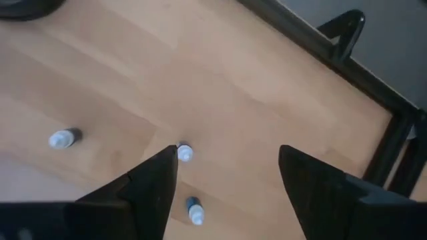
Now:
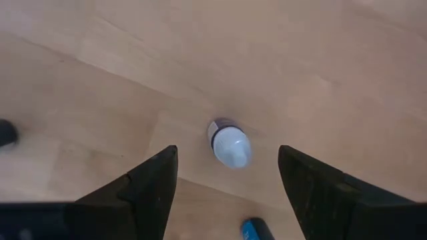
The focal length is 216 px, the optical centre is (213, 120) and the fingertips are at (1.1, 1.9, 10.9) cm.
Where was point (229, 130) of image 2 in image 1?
[186, 145]
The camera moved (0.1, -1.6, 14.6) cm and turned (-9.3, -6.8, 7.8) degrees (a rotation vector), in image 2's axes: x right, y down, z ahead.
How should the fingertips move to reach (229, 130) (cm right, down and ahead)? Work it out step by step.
Same point in image 1: (186, 145)
Lens distortion: small, but there's too little parallax to triangulate reliably
Depth ≈ 11.0 cm
Right of the camera = (x − centre x) × depth / focal length = (229 − 213) × 11.0 / 216 = 0.8 cm
Down from the camera = (y − centre y) × depth / focal length = (130 − 120) × 11.0 / 216 = 0.5 cm
Offset = (right, down, depth) − fingertips = (0.8, 0.5, 11.0) − (1.1, 1.9, 10.9) = (-0.3, -1.4, 0.1) cm
Between the fingers? maybe
